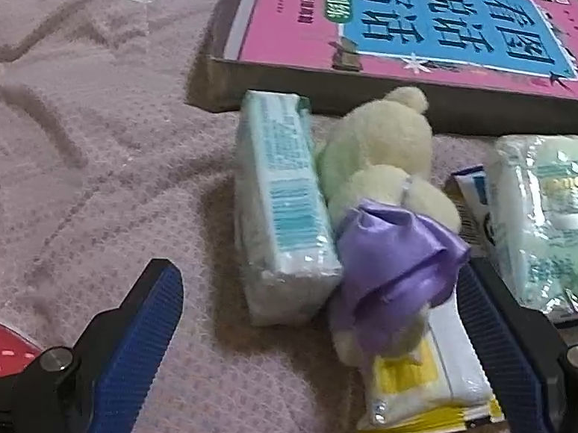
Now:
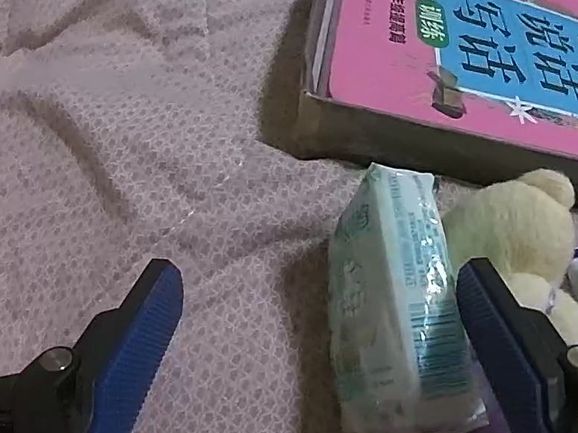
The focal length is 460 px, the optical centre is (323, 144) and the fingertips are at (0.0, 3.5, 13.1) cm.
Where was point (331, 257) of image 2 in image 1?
[236, 179]
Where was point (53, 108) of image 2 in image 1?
[25, 94]
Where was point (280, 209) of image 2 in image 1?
[196, 147]
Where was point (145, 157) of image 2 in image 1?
[94, 120]
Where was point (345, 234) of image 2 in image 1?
[236, 151]
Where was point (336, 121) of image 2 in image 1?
[239, 77]
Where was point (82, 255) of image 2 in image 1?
[48, 200]
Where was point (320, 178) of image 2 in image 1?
[230, 124]
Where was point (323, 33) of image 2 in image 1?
[238, 19]
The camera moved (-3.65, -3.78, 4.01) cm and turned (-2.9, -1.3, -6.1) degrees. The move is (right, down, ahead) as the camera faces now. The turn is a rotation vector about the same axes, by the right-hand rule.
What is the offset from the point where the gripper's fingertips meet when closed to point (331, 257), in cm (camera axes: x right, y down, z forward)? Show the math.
In image 1: (236, 179)
Lens distortion: small
Corrected for the turn = (236, 179) rotated by (2.9, 1.3, 6.1) degrees = (245, 147)
Shift in y = 147 − 257 = -110 px
Pixels from centre = 147 − 144 = 3 px
Depth = (focal length × move down − pixels from centre × move ahead) / shift = (460 × (-3.78) − 3 × 4.01) / (-110) = (-1738.8 − 12.03) / (-110) = -1750.83 / (-110) = 15.9 cm
Right of the camera = (x − centre x) × depth / focal length = (331 − 323) × 15.9 / 460 = 0.3 cm
Down from the camera = (y − centre y) × depth / focal length = (257 − 144) × 15.9 / 460 = 3.9 cm
From the fingertips = (right, down, depth) − fingertips = (0.3, 3.9, 15.9) − (0.0, 3.5, 13.1) = (0.3, 0.4, 2.8) cm
Would closing now pinch that exact spot? no
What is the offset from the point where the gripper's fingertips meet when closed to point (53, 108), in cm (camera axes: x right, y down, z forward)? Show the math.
In image 1: (25, 94)
Lens distortion: too large to triangulate
Depth ≈ 16.5 cm
Right of the camera ≈ -11.1 cm
Down from the camera ≈ -1.5 cm
From the fingertips = (right, down, depth) − fingertips = (-11.1, -1.5, 16.5) − (0.0, 3.5, 13.1) = (-11.1, -5.0, 3.4) cm
Would closing now pinch that exact spot? no
